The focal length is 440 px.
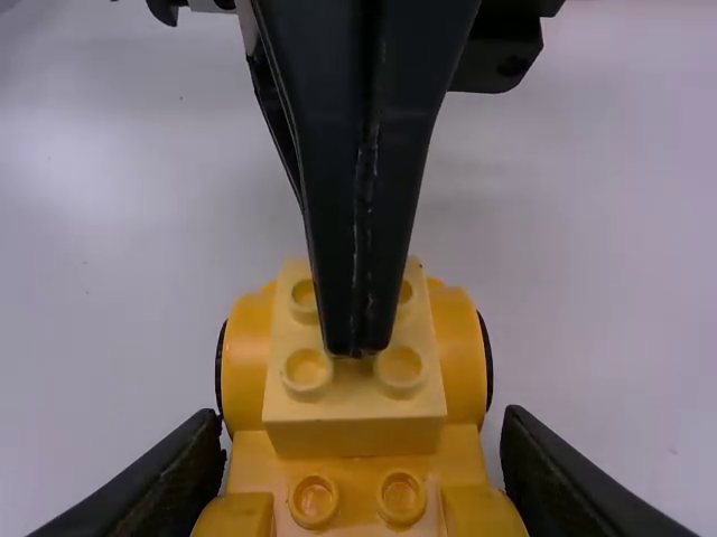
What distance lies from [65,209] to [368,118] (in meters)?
0.158

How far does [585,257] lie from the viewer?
149 millimetres

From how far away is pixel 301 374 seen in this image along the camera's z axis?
8.1cm

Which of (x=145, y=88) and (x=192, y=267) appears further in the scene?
(x=145, y=88)

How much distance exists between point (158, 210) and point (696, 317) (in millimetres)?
187

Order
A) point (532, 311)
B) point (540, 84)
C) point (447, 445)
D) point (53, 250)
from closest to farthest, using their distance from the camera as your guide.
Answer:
point (447, 445), point (532, 311), point (53, 250), point (540, 84)

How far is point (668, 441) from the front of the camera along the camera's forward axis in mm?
109

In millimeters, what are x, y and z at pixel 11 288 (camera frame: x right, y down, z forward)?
(-115, 5, 144)

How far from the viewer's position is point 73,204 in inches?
6.74

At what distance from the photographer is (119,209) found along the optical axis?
16.8cm

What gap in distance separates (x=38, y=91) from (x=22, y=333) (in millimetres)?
166

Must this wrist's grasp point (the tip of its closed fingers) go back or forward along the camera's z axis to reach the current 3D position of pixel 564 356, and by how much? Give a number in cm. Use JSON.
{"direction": "forward", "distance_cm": 3.0}

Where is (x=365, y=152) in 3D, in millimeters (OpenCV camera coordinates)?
(1, -17, 62)

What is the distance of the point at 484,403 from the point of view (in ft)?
0.312

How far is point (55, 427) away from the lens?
114 mm

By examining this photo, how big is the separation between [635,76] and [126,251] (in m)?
0.259

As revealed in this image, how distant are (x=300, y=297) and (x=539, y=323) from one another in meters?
0.079

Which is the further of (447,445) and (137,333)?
(137,333)

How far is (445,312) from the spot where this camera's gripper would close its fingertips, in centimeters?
3.2

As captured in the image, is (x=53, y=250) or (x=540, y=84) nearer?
(x=53, y=250)

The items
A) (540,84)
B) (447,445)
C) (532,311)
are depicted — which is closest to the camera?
(447,445)

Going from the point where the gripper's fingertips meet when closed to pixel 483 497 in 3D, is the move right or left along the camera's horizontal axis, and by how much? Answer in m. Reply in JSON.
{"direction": "right", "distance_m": 0.021}

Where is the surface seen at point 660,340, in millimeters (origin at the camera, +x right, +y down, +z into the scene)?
(88, 20, 127)

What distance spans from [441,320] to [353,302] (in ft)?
0.116

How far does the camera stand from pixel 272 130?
9.9cm

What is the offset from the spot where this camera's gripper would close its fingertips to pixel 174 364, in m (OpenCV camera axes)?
(-0.054, -0.009, 0.030)

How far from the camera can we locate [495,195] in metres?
0.170
